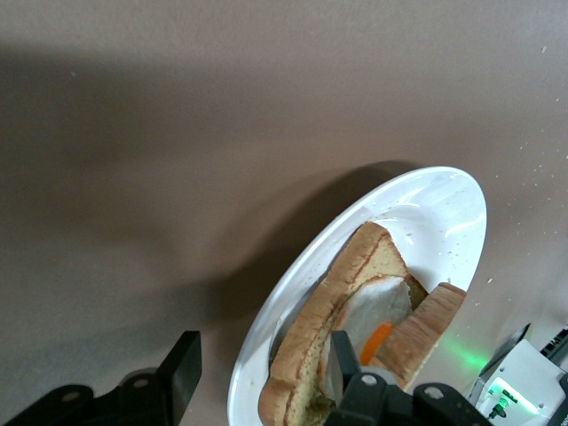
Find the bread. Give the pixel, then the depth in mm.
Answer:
(306,342), 196 mm

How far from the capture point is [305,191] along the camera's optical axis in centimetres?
19.0

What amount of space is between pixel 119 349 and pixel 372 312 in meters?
0.142

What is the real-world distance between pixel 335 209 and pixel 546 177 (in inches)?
13.13

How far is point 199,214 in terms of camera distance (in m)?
0.158

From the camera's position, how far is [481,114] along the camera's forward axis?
0.849 feet

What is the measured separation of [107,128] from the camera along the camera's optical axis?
123 mm

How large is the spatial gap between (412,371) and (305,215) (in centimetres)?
10.6

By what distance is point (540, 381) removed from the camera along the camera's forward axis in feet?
2.075

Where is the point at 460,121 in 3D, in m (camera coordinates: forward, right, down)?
(0.246, 0.125, -0.069)

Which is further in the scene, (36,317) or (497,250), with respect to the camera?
(497,250)

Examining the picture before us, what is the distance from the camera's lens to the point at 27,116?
10.8cm

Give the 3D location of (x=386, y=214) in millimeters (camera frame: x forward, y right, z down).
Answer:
(217, 63, -2)

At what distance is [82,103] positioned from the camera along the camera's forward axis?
0.378 ft

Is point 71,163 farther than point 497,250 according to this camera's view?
No

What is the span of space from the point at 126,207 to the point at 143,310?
0.054m

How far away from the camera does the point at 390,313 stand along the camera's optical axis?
226 millimetres

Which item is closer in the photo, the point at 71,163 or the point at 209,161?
the point at 71,163
